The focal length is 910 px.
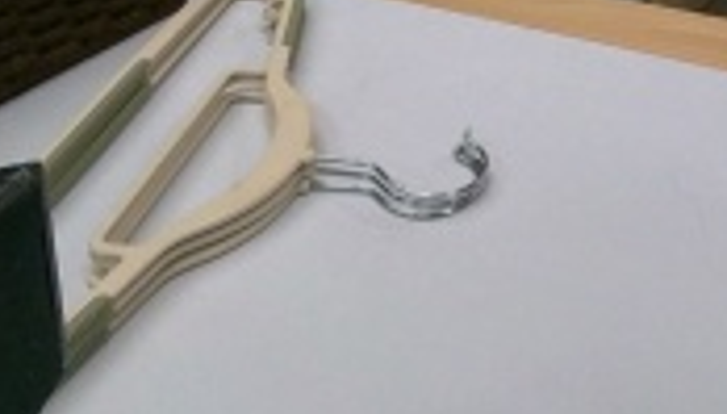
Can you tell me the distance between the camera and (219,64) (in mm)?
528

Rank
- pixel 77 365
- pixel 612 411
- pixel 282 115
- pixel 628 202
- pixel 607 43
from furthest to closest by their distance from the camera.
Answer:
pixel 607 43 → pixel 282 115 → pixel 628 202 → pixel 77 365 → pixel 612 411

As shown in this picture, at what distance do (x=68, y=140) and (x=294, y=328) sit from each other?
0.597ft

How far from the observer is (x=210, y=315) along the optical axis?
1.174 feet

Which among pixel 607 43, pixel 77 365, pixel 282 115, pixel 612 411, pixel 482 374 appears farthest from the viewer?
pixel 607 43

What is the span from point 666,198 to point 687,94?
86 millimetres

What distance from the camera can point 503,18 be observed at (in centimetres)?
57.2

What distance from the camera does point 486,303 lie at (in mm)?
342

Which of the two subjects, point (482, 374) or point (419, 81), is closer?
point (482, 374)

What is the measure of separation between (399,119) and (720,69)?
0.185m

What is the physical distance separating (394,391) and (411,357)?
0.015m

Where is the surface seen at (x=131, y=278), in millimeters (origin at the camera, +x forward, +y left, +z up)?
(367, 91, -28)

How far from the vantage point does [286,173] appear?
1.353 feet

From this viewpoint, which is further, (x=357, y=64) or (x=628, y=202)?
(x=357, y=64)

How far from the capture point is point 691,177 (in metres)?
0.386

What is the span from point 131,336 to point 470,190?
151 mm

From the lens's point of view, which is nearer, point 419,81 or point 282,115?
point 282,115

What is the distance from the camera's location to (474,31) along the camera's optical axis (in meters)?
0.521

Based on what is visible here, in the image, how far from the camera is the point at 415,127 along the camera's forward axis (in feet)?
1.460

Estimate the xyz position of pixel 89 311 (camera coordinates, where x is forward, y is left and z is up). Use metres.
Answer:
(0.352, 0.103, -0.039)

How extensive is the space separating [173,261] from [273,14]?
230mm

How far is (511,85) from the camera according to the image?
46.6 centimetres

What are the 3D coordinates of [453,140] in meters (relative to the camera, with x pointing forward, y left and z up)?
(0.434, -0.044, 0.032)
